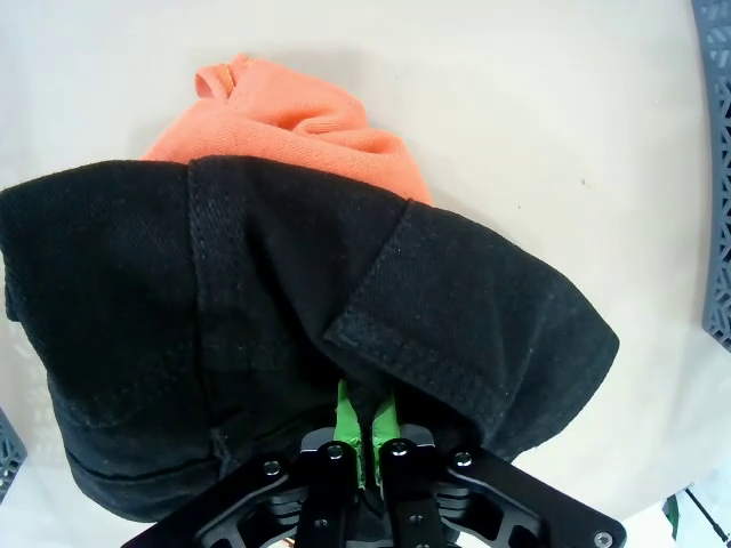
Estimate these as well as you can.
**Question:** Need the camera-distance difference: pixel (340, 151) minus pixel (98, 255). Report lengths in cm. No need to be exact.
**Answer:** Around 3 cm

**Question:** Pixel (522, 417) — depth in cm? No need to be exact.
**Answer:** Around 14 cm

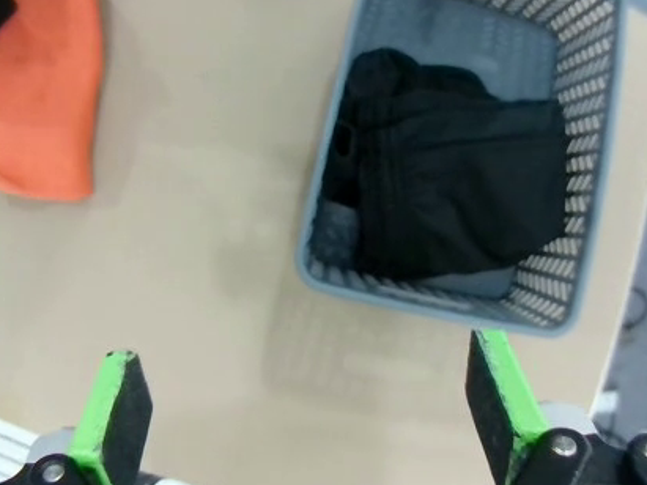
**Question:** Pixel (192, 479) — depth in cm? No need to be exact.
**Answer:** Around 53 cm

